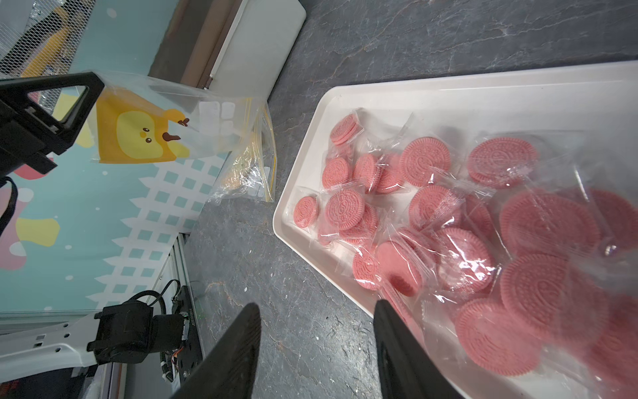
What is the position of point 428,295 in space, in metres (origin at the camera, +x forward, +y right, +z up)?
(0.166, 0.086, -0.071)

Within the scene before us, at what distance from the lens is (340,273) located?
256 millimetres

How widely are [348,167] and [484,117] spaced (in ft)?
0.45

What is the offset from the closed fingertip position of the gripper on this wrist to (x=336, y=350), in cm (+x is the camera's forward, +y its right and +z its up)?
(14.8, 2.5, -11.0)

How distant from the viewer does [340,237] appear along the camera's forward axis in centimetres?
23.0

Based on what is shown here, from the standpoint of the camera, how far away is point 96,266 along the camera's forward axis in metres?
0.61

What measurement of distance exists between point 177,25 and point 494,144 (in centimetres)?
51.7

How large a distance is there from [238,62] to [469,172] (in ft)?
1.53

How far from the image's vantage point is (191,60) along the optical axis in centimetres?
43.3

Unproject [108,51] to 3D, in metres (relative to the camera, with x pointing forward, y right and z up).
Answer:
(0.484, -0.446, 0.286)

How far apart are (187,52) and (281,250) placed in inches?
15.43

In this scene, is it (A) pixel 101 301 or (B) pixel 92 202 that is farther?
(A) pixel 101 301

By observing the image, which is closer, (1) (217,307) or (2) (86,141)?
(1) (217,307)

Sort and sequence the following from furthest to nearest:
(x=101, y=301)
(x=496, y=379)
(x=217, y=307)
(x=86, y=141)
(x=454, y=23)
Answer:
1. (x=101, y=301)
2. (x=86, y=141)
3. (x=217, y=307)
4. (x=454, y=23)
5. (x=496, y=379)

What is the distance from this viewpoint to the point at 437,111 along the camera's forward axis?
0.24m

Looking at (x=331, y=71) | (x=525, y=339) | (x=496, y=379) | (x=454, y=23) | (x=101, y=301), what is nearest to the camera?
(x=525, y=339)

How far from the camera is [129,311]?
0.40 metres

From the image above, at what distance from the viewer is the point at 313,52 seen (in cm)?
46.0

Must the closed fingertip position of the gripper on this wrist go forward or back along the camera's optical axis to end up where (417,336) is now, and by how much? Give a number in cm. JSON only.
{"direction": "forward", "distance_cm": 7.7}

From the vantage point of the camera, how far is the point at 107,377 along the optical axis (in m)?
0.63

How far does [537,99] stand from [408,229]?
0.14 meters

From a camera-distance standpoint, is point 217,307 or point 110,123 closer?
point 110,123

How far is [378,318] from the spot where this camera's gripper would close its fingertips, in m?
0.03

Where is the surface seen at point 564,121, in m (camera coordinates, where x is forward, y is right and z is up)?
(0.168, 0.189, 0.050)

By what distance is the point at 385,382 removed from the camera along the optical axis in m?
0.08

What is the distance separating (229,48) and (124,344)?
0.53 meters

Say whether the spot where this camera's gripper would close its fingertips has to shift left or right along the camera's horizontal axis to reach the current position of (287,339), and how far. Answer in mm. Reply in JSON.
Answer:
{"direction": "left", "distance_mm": 35}
